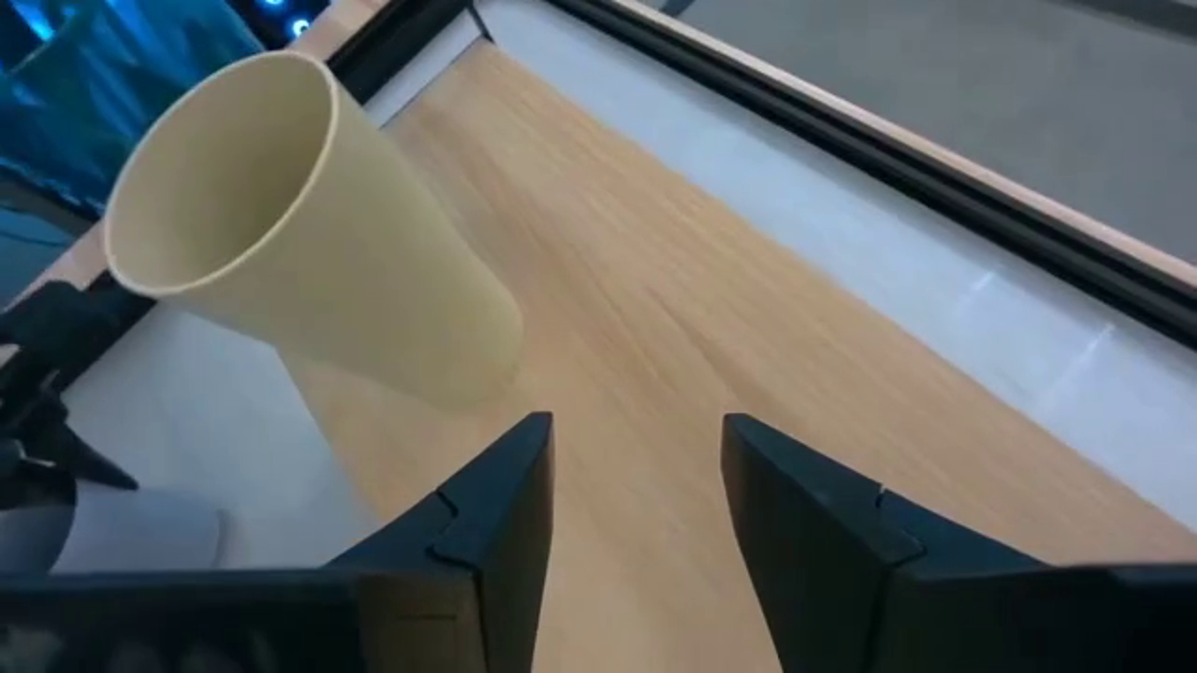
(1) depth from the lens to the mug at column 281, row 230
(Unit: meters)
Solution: 0.139 meters.
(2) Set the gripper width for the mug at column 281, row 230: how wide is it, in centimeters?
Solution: 6.9 centimeters.
